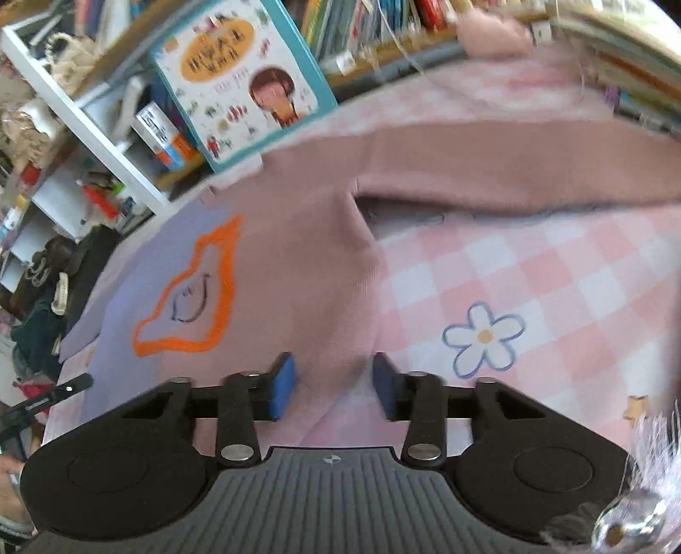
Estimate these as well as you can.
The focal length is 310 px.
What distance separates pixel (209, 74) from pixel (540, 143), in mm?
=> about 485 millimetres
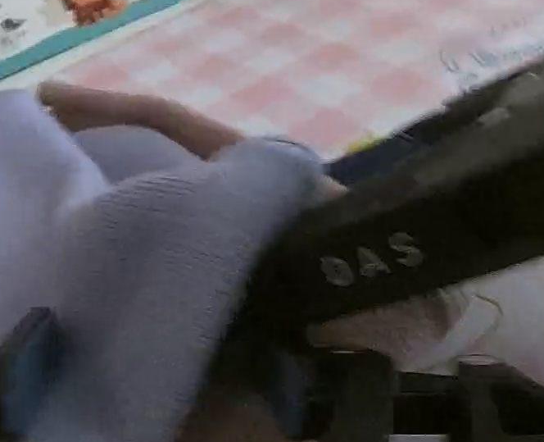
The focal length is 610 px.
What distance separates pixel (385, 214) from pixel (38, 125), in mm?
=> about 165 millimetres
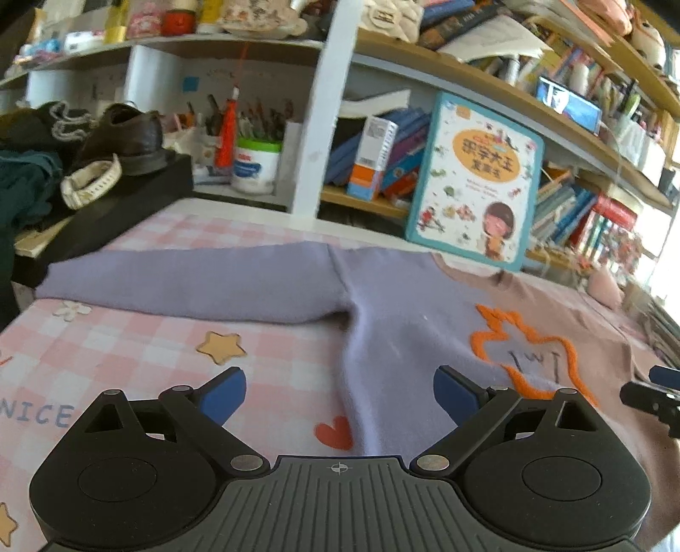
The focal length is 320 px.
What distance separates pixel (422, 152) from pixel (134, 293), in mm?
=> about 520 millimetres
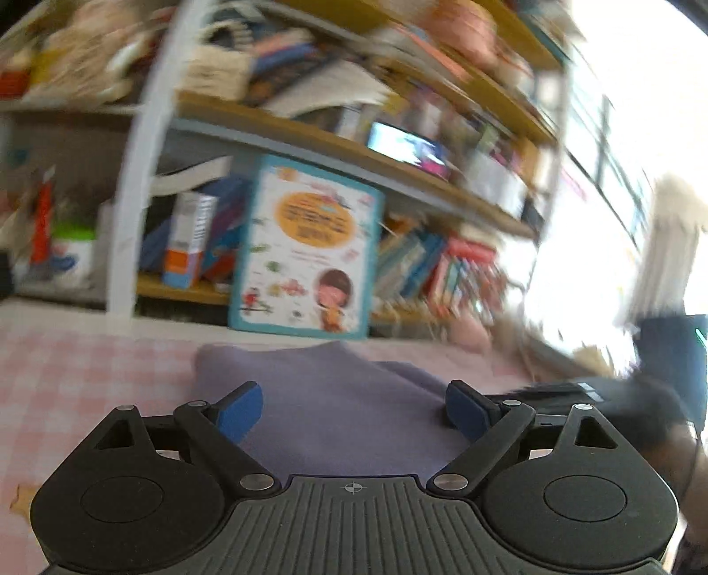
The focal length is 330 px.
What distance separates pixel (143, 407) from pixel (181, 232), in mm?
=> about 283 millimetres
